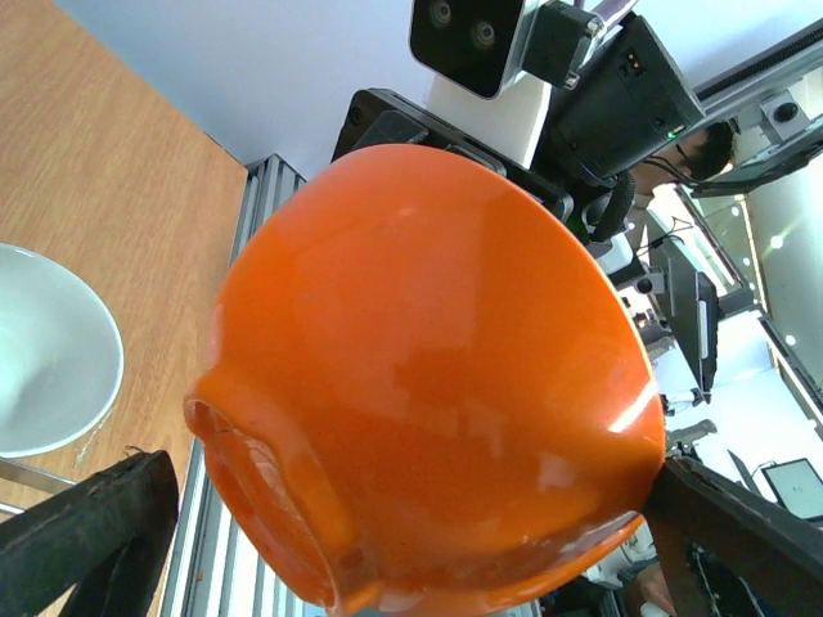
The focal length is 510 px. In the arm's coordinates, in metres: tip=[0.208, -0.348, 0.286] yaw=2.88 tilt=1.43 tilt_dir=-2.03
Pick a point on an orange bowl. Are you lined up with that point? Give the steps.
Orange bowl: pixel (425, 411)
Going straight down, the gripper lands at: (410, 482)
Offset right in the picture ≈ -0.015 m, after correcting for the viewing angle (in raw pixels, the point is right of the landing spot)
Offset up in the picture ≈ 0.002 m
Picture right, in the arm's axes = (cos(yaw), sin(yaw)) = (cos(2.88), sin(2.88)) = (-0.966, 0.259)
Picture up, in the arm's axes = (-sin(yaw), cos(yaw)) = (-0.259, -0.966)
Move = offset right × picture right + offset up × picture up = -0.015 × (-0.966, 0.259) + 0.002 × (-0.259, -0.966) = (0.014, -0.006) m
Goal = tip + move = (0.208, -0.348) + (0.014, -0.006) = (0.222, -0.354) m
Length of the move = √(0.014² + (-0.006)²) = 0.015 m
Lined up (within 0.02 m)? 0.015 < 0.02, so yes
